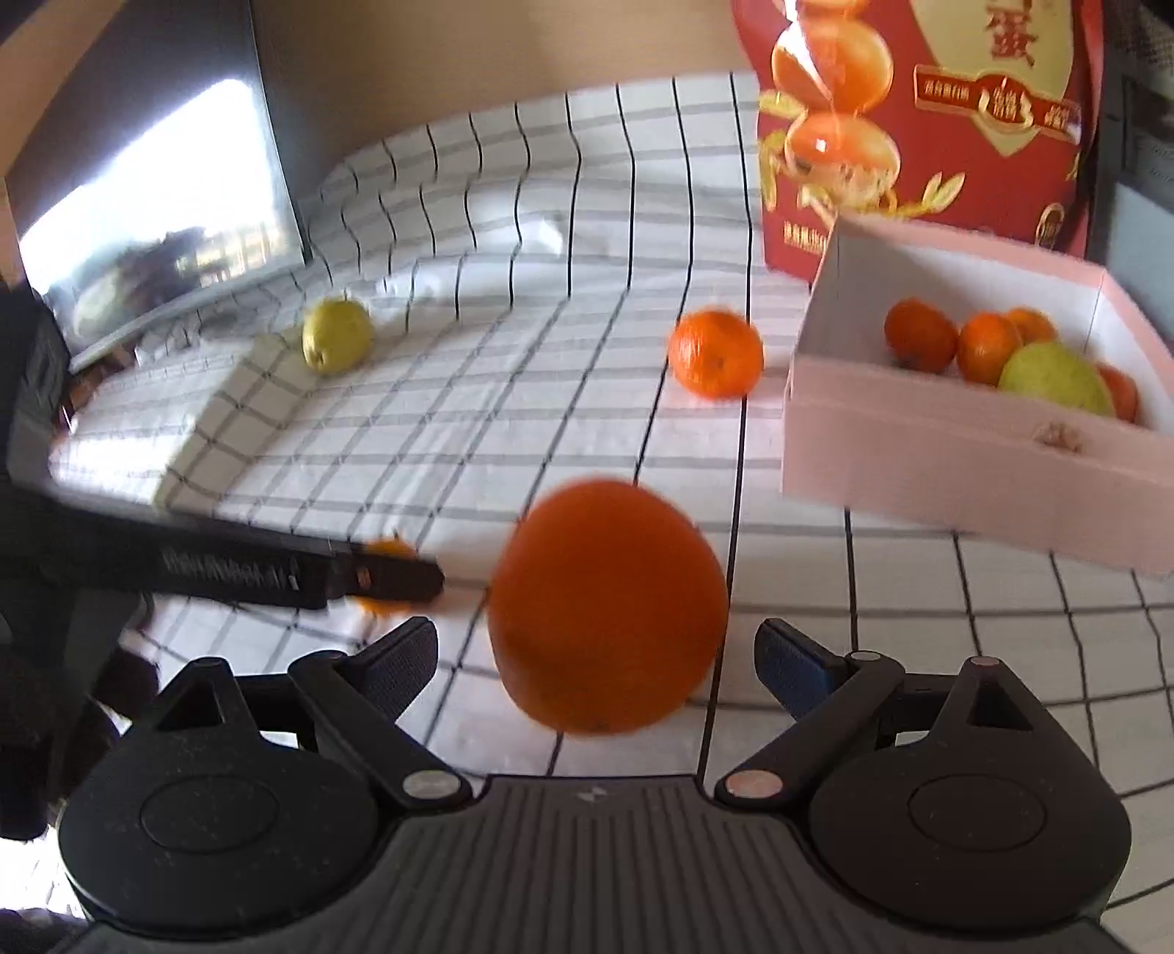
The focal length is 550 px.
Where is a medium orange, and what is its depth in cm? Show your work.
Position in the image: (716, 354)
Edge pixels: (667, 354), (764, 354)
Span in the image = 764 − 667 = 97 px
True span ≈ 5.0 cm
Distance = focal length × true span ÷ span in the image = 550 × 5.0 ÷ 97 = 28.4 cm
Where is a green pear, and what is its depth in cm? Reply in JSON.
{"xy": [1057, 379], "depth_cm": 16.8}
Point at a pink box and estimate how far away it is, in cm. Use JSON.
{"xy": [954, 448], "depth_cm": 16.8}
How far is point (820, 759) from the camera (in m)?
0.06
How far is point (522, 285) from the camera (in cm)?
42.2
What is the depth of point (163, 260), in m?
0.44
